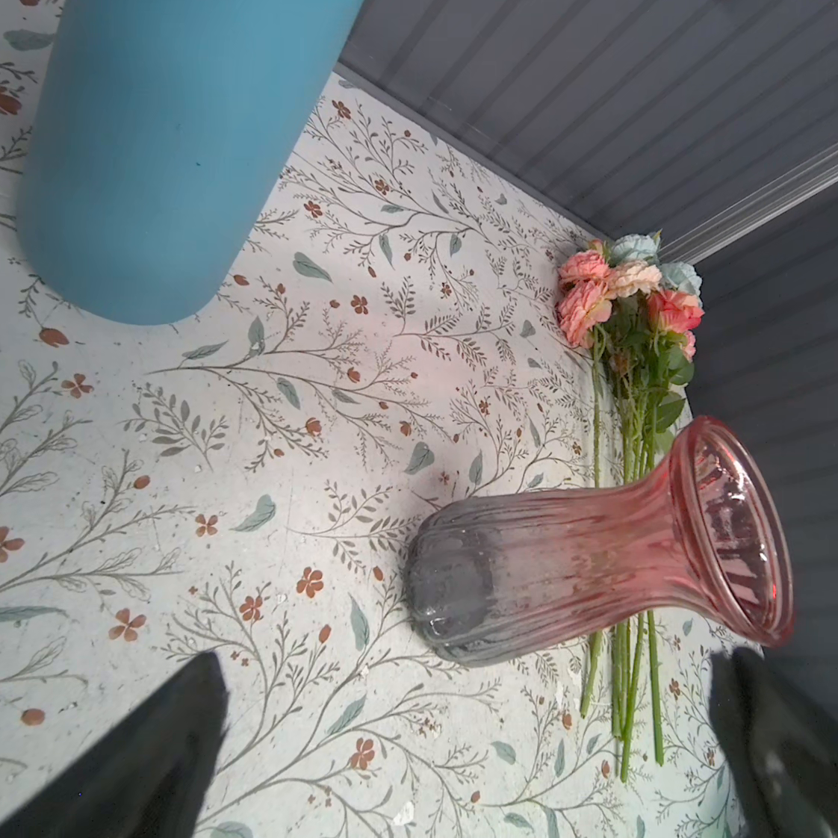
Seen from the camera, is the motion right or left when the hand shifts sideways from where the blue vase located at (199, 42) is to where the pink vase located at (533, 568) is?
right

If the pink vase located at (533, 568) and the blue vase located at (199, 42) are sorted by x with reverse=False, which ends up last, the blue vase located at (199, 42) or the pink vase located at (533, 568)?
the pink vase

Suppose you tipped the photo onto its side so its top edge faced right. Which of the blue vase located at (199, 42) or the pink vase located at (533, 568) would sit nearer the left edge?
the pink vase

